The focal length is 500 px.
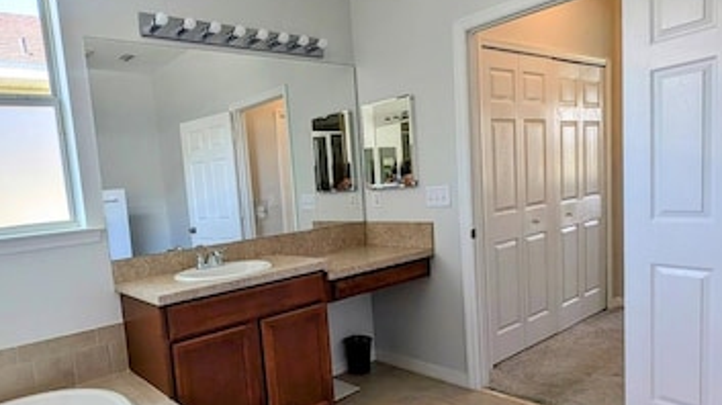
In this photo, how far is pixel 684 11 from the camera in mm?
2106

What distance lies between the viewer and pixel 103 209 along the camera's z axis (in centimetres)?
219

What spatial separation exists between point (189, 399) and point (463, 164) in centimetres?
186

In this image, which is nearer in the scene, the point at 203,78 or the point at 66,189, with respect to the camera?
the point at 66,189

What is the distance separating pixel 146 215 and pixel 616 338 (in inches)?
126

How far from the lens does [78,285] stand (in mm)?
2072

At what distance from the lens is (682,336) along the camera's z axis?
2.17 metres

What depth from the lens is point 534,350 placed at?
350cm

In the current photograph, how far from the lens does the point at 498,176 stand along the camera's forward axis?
3.21 metres

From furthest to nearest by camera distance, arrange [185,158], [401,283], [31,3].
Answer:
[401,283]
[185,158]
[31,3]

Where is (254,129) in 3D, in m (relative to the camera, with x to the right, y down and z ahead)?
(-0.65, -0.42, 2.91)

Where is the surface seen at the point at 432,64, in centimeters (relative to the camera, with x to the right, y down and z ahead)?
(36, -76, 297)

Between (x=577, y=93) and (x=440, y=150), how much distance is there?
151cm

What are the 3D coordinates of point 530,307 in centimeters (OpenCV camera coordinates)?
(109, 72, 353)

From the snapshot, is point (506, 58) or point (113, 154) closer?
point (113, 154)

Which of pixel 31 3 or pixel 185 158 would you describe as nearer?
pixel 31 3

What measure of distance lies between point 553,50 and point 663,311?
6.81ft

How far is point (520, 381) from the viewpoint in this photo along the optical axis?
10.0 ft

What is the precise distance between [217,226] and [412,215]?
1196 mm

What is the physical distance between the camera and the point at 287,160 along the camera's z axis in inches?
121

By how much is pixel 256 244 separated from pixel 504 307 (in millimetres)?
1623

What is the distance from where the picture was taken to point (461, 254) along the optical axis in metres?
2.95

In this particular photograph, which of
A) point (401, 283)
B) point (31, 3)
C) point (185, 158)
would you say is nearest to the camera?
point (31, 3)
